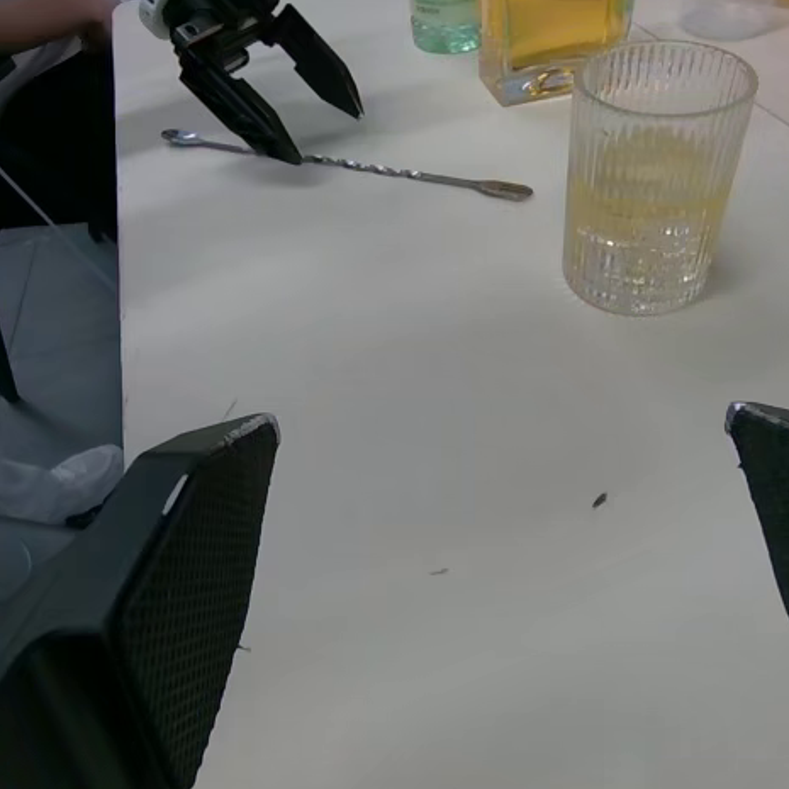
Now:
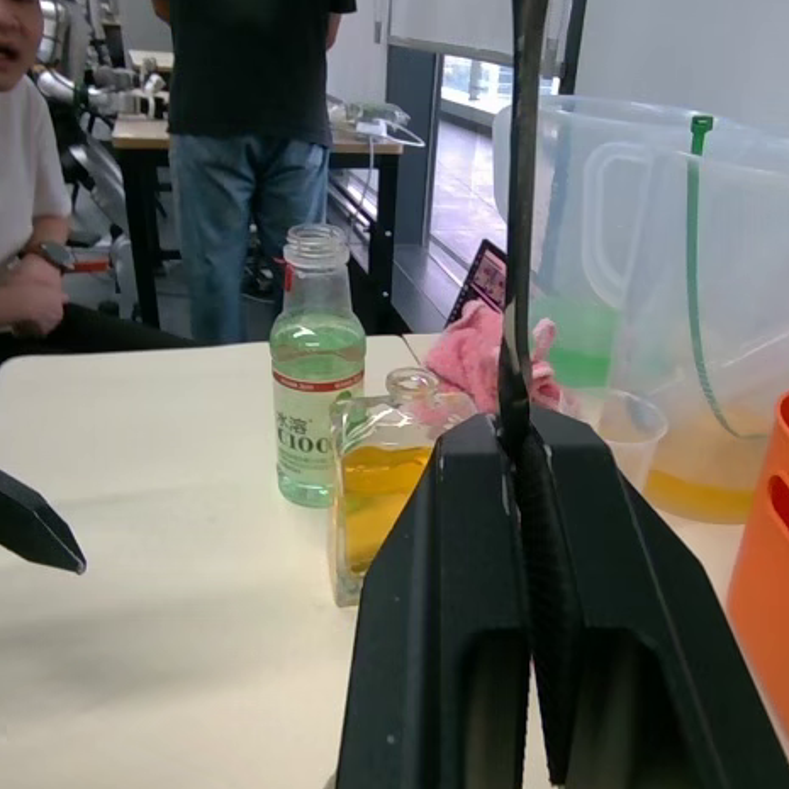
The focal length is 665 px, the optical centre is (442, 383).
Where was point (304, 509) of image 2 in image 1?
[446, 56]
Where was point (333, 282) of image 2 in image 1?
out of view
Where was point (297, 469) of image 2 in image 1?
[435, 8]
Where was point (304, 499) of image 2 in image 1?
[444, 48]
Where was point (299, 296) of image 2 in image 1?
out of view
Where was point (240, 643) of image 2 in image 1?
[429, 135]
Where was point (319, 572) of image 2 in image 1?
[479, 89]
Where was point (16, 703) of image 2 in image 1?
[263, 187]
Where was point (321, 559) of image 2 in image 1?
[477, 82]
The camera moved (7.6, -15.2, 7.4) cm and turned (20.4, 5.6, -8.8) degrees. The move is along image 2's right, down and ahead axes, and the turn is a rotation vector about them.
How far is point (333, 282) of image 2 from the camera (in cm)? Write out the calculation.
In image 1: out of view, so can't triangulate
Depth ~ 43.1 cm
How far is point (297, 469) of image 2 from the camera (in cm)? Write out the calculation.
In image 1: (435, 8)
Lens distortion: small
With the camera's turn undone = (435, 8) rotated by (-20.4, -5.6, 8.8) degrees = (408, 275)
Shift in y = 275 - 469 = -194 px
Pixels from centre = 275 - 383 = -108 px
Depth = (focal length * move down - pixels from centre * move ahead) / shift = (665 * (-15.2) - (-108) * 7.4) / (-194) = (-10108 - (-799.2)) / (-194) = -9308.8 / (-194) = 48.0 cm
